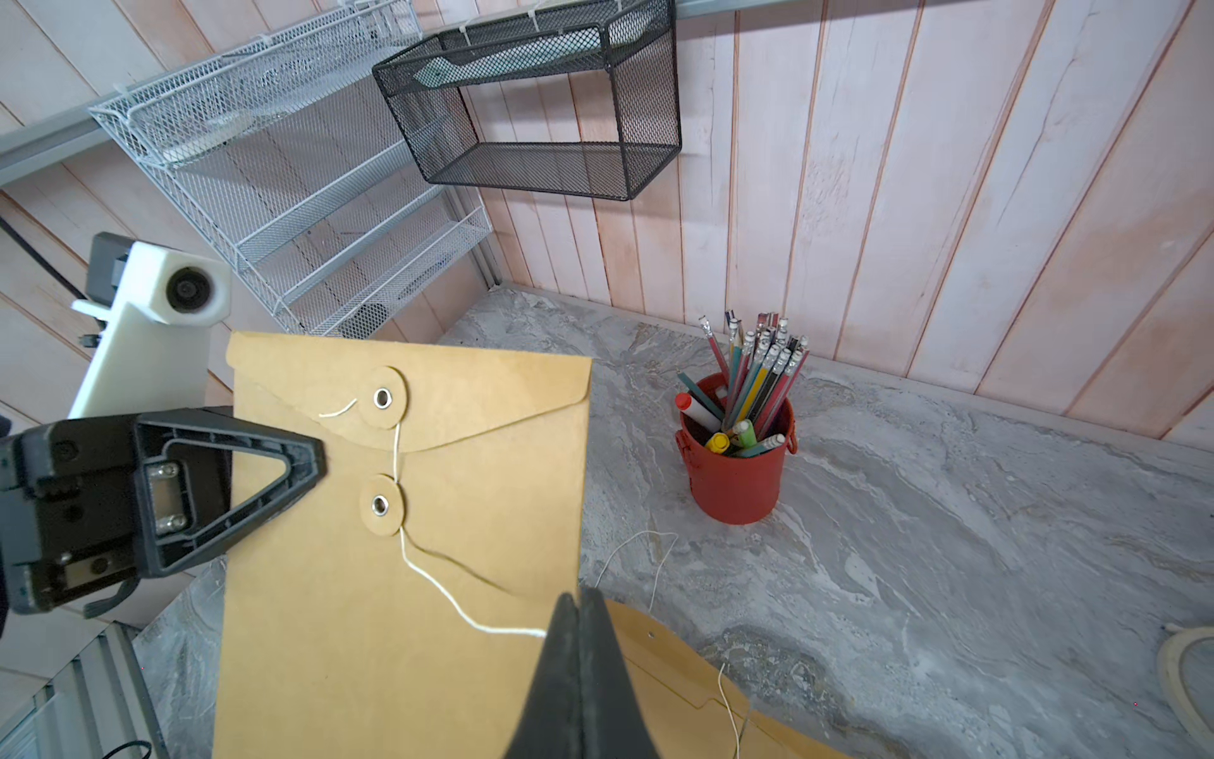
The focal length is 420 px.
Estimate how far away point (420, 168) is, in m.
0.588
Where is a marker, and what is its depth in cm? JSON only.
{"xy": [773, 441], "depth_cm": 32.3}
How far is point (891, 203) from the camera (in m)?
0.430
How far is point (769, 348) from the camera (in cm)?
34.6
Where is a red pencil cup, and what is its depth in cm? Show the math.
Pixel: (735, 486)
Edge pixels: (688, 472), (784, 459)
Span in the image = √((784 − 688)² + (472 − 459)²) = 97 px
True span ≈ 8.9 cm
Distance from the camera = focal length × true span ÷ span in the image = 420 × 8.9 ÷ 97 = 38.5 cm
